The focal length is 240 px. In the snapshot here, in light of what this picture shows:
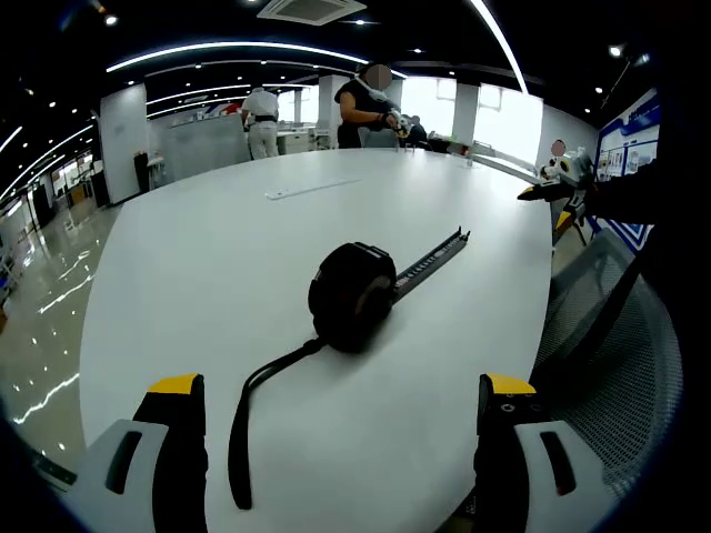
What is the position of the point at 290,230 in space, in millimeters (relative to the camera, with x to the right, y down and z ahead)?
(-108, -73, 412)

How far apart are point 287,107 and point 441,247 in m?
7.29

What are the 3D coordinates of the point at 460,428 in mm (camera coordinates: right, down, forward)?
(96, 137, 154)

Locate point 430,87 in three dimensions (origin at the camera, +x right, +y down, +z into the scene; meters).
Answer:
(1.969, -4.506, 4.201)

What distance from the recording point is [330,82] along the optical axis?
4.57 metres

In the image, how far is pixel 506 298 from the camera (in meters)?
0.29

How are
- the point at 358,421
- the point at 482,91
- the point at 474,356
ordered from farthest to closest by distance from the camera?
1. the point at 482,91
2. the point at 474,356
3. the point at 358,421

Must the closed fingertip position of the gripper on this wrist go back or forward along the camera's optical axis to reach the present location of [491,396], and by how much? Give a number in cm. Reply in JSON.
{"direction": "back", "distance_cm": 3.8}

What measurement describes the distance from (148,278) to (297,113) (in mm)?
7020

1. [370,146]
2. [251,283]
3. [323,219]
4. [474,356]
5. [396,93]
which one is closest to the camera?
[474,356]

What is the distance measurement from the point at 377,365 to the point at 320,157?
43.77 inches

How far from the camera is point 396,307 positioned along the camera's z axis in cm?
27.2

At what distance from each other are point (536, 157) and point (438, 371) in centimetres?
543.0

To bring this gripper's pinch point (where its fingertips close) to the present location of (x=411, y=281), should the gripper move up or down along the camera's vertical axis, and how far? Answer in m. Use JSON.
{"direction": "up", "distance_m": 0.045}

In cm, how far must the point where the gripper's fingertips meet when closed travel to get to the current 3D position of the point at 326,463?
8.9

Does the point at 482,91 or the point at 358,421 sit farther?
the point at 482,91

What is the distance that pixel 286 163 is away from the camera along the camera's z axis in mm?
929

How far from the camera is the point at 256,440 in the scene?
0.449 feet

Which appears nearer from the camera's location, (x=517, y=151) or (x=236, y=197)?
(x=236, y=197)

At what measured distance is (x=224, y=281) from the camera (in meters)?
0.29

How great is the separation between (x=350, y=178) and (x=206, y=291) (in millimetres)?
604

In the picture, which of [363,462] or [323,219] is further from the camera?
[323,219]

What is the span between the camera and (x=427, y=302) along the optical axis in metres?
0.28

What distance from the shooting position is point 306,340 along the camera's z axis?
22.5 centimetres

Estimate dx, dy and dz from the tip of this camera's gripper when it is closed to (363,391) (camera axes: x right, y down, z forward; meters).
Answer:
(0.008, 0.047, 0.070)

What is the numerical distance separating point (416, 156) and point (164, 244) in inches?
60.18

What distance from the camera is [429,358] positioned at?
21.7 centimetres
